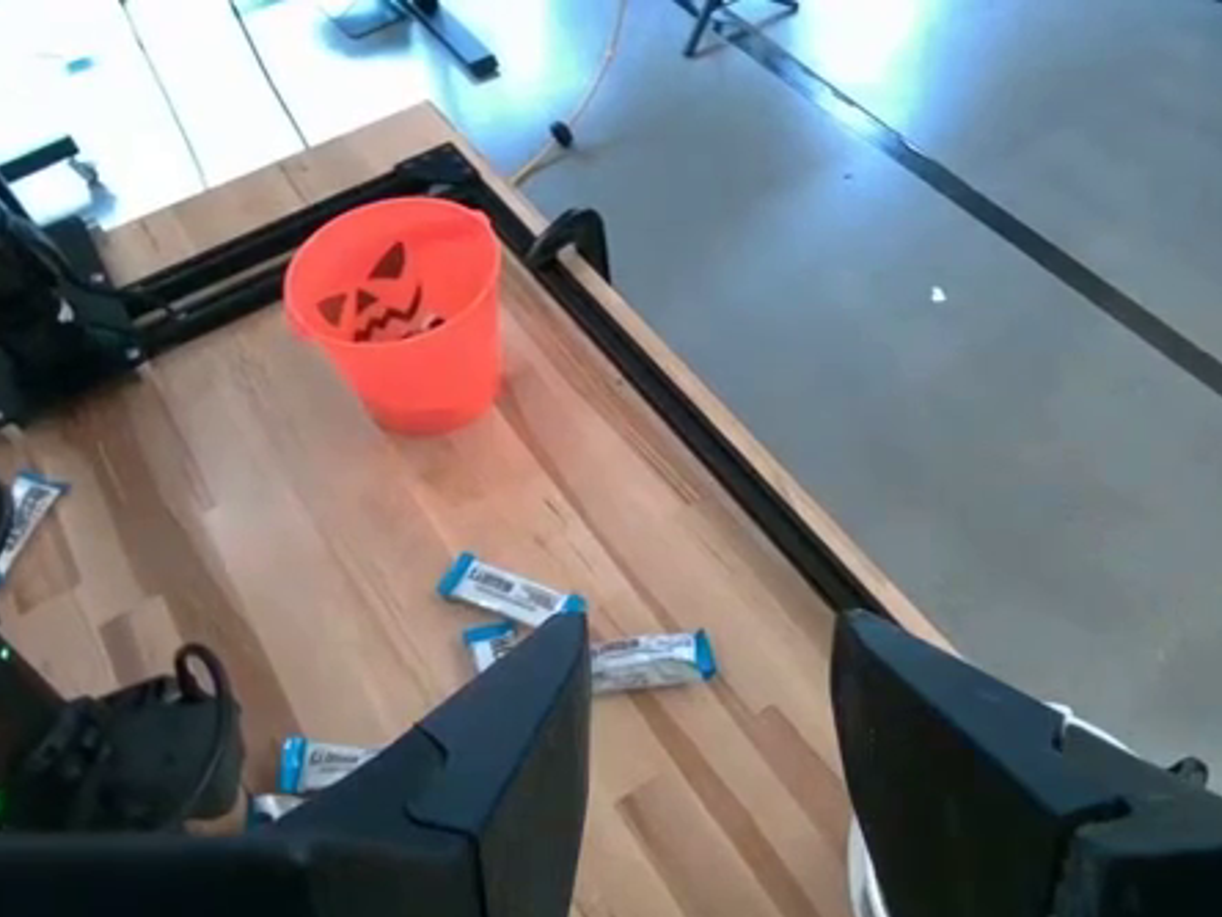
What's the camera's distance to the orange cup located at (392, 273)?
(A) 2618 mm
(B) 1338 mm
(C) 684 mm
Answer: C
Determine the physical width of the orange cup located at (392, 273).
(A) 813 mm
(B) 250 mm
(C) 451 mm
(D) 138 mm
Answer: D
